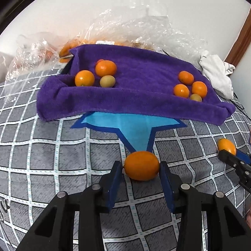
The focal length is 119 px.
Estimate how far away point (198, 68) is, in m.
0.379
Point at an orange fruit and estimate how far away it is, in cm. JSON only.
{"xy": [142, 168], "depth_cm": 11.0}
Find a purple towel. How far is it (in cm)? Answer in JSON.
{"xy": [142, 104], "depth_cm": 16.3}
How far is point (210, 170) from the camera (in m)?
0.156
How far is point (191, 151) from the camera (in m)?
0.167
